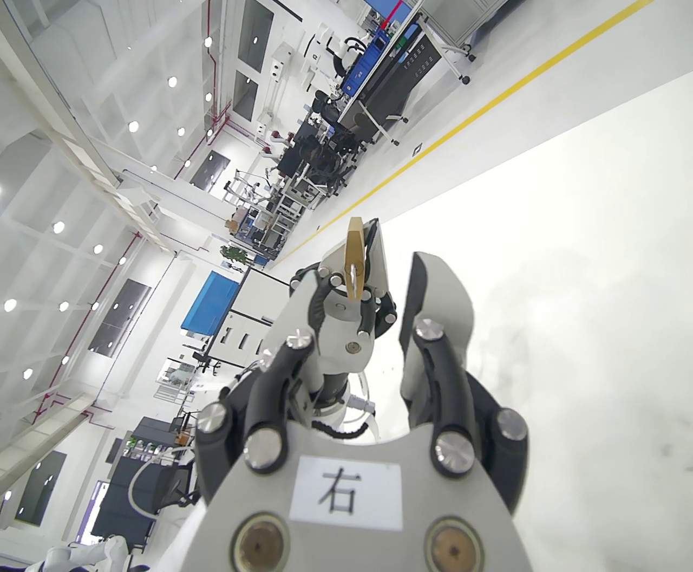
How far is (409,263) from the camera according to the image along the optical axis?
0.493 metres

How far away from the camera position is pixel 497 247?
338mm

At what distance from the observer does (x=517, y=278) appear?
0.972 feet

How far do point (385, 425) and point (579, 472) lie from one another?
0.246 meters

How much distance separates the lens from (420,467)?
6.1 centimetres

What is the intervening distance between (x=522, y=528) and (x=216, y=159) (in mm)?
6640

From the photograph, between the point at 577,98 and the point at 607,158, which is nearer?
the point at 607,158

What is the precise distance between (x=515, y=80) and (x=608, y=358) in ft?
6.697

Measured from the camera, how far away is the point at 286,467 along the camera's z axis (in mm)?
60

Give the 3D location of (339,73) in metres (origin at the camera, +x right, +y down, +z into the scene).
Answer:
(-0.140, -2.435, 3.210)

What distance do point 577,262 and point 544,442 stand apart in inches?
6.66

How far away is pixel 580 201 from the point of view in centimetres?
26.8

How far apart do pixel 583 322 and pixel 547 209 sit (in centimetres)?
14.0

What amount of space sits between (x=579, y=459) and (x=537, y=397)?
0.180ft

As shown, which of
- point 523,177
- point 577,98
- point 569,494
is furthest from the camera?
point 577,98

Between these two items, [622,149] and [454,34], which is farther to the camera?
[454,34]

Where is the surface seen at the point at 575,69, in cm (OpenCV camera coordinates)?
(111.4, -98.4, 120.6)

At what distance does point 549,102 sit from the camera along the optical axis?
1.274 metres

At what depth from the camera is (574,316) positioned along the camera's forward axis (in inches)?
9.13

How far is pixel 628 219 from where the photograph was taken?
22.3cm

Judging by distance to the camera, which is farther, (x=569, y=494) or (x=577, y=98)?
(x=577, y=98)

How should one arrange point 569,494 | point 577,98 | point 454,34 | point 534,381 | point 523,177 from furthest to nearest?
1. point 454,34
2. point 577,98
3. point 523,177
4. point 534,381
5. point 569,494

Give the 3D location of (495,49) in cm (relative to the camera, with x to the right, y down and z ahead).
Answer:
(111.8, -168.1, 192.8)
